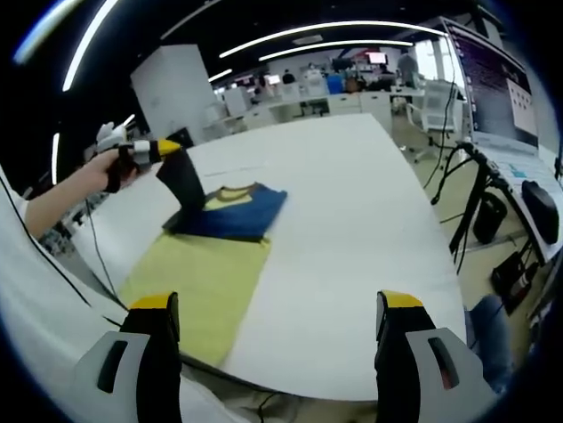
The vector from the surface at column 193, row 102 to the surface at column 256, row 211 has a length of 337.8 centimeters.
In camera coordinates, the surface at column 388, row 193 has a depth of 36.4 centimeters.
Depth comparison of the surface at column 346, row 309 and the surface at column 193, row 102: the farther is the surface at column 193, row 102.
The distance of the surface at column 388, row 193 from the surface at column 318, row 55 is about 769.2 centimeters.
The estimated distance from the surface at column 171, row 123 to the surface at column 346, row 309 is 361.7 centimeters.
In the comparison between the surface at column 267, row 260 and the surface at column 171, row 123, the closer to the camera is the surface at column 267, row 260.
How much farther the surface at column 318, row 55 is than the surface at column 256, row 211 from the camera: 480.1 centimeters.
